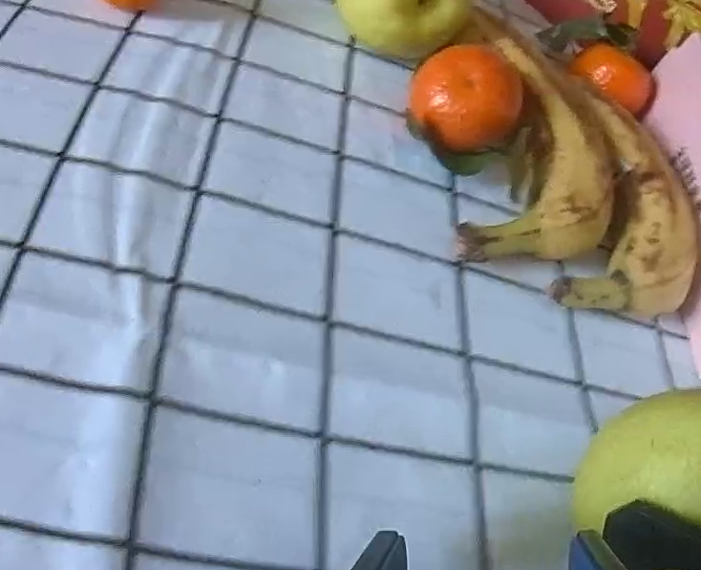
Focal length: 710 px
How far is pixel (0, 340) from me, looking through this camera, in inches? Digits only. 6.7
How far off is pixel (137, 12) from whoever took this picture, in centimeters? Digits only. 27.5
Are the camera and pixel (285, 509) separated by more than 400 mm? no
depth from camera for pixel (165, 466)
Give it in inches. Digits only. 6.6
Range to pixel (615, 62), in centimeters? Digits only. 35.3
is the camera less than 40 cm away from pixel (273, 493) yes
